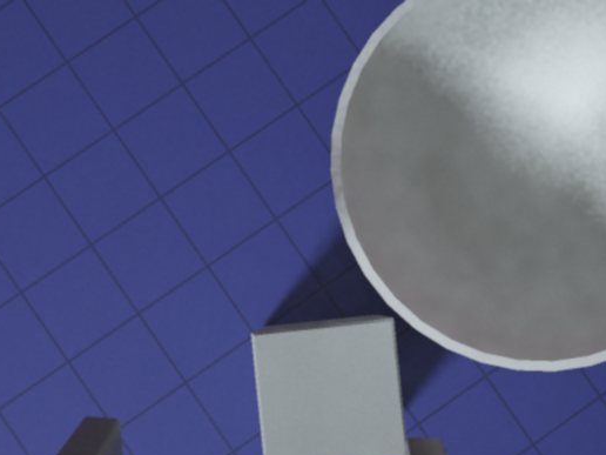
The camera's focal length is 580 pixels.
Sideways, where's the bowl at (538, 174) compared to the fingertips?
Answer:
right 10.2 cm
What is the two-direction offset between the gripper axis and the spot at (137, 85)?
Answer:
left 6.1 cm, up 8.0 cm
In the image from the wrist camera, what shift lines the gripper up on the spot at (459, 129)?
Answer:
right 7.0 cm, up 6.3 cm
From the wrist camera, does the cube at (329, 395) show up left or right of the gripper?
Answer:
right
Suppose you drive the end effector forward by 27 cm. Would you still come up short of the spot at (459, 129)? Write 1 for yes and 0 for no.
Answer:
0
